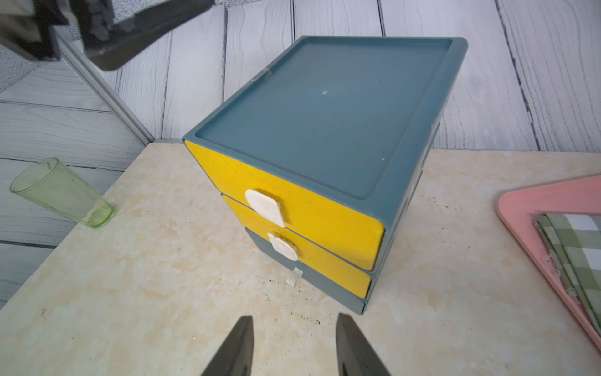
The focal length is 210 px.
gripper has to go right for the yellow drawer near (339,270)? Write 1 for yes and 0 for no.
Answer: 1
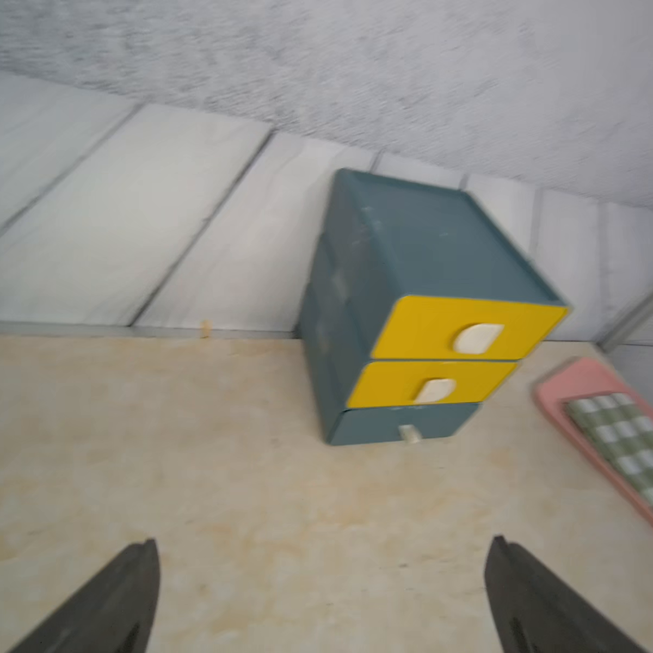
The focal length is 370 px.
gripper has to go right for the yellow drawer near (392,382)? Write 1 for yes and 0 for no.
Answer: 1
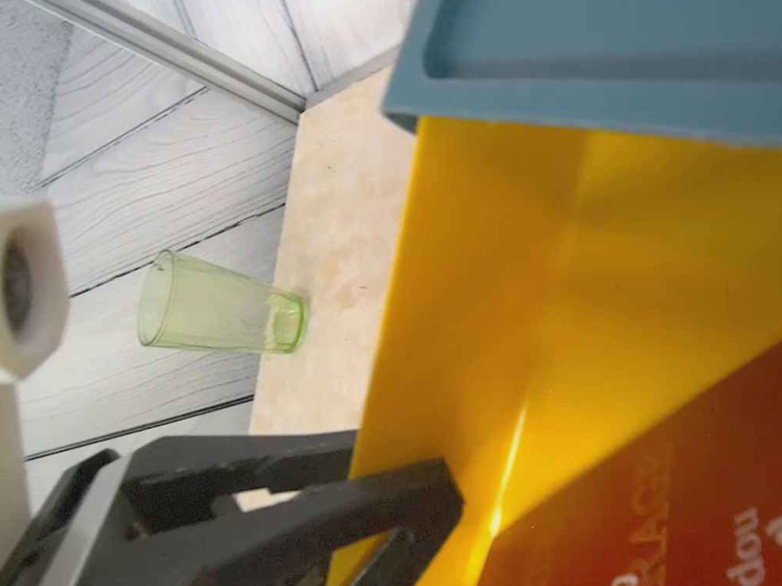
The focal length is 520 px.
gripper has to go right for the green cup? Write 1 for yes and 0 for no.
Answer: 0
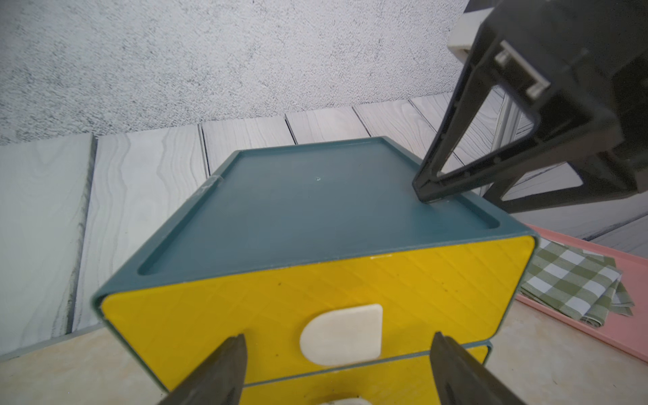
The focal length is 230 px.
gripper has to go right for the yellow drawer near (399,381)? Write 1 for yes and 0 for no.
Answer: 1
